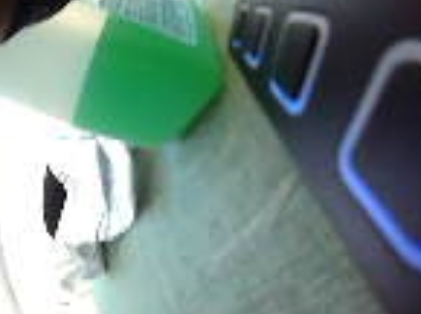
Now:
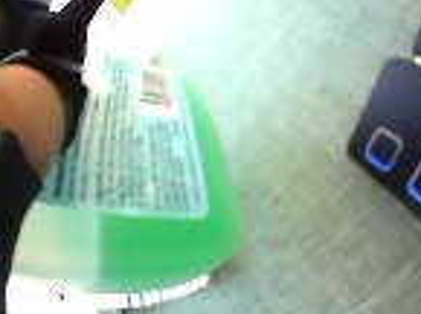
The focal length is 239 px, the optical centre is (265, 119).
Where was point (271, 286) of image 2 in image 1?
[187, 207]
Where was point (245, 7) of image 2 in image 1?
out of view
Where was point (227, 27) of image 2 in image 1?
out of view
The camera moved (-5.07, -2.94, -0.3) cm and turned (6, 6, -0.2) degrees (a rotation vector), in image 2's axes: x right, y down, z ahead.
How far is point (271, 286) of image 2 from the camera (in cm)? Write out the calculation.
Match in image 1: (187, 207)
Lens distortion: too large to triangulate
Depth by eye ~ 9.8 cm
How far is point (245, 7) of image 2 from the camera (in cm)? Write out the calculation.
Match in image 1: out of view, so can't triangulate
Depth by eye ~ 16.3 cm
